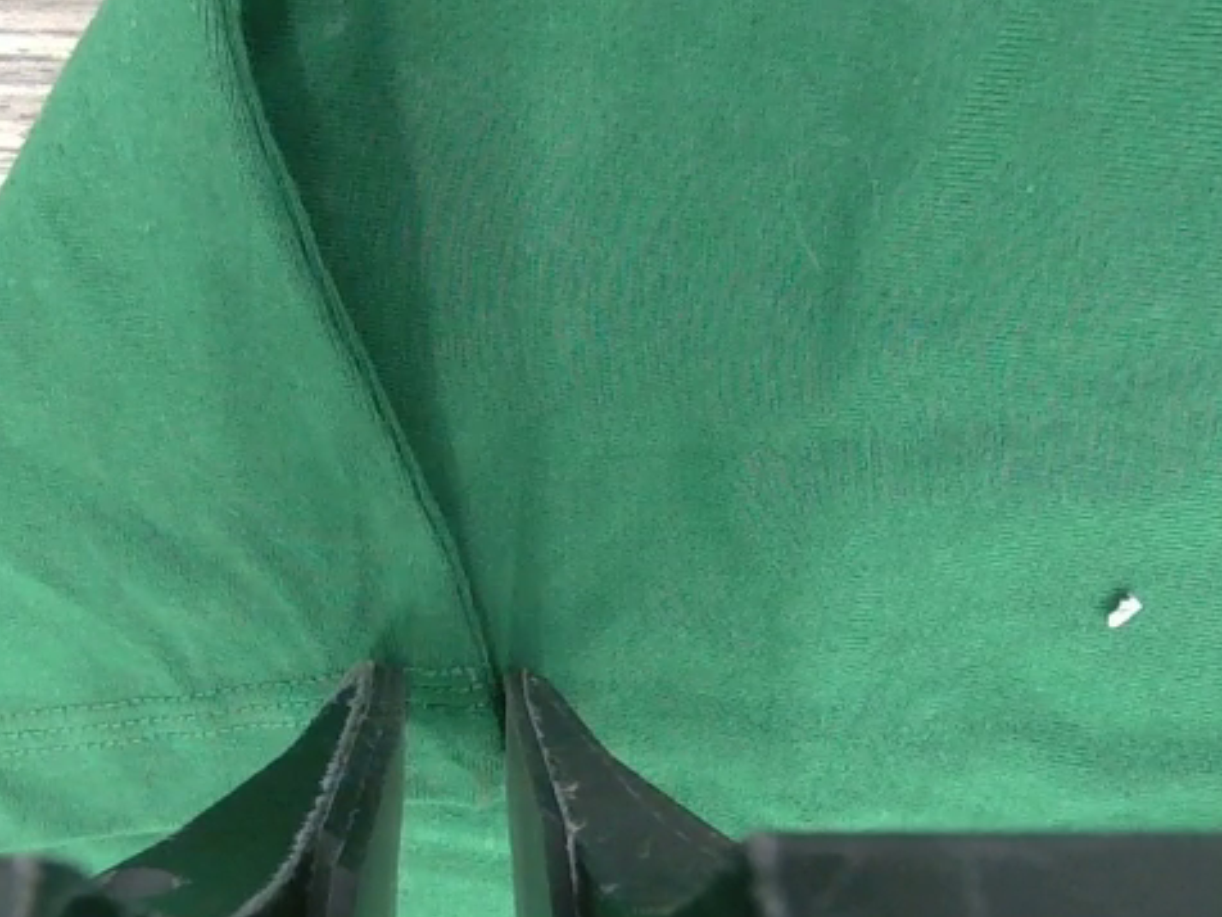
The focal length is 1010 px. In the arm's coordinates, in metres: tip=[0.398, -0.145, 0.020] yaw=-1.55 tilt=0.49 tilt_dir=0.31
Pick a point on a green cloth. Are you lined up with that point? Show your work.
Green cloth: at (738, 340)
Where the gripper would land: (452, 694)
Offset right in the picture ≈ 0.036 m
Offset up in the picture ≈ 0.053 m
Picture right, in the arm's axes = (cos(yaw), sin(yaw)) = (cos(-1.55), sin(-1.55)) = (0.021, -1.000)
Picture up, in the arm's axes = (-sin(yaw), cos(yaw)) = (1.000, 0.021)
Move = offset right × picture right + offset up × picture up = 0.036 × (0.021, -1.000) + 0.053 × (1.000, 0.021) = (0.054, -0.035) m
Goal = tip + move = (0.398, -0.145) + (0.054, -0.035) = (0.452, -0.180) m
Length of the move = √(0.054² + (-0.035)²) = 0.064 m
Lined up (within 0.02 m)? 0.064 ≥ 0.02, so no
